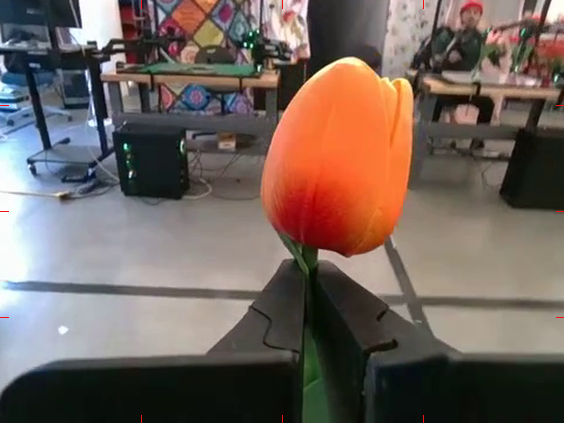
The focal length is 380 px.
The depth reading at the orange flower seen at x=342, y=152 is 8 cm.
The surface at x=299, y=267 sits 10 cm from the camera.
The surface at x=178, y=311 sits 178 cm from the camera.
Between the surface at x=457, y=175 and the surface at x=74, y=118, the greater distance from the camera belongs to the surface at x=74, y=118.
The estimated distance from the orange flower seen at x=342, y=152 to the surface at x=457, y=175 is 374 cm.
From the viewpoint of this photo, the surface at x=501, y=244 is 243 cm away.
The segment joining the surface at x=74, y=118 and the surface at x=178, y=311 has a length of 358 cm.
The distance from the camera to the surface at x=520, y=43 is 288 cm.
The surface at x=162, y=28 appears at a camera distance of 447 cm.
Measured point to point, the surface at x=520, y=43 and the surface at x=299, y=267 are 356 cm apart.
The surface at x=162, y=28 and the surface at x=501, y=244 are 421 cm apart.
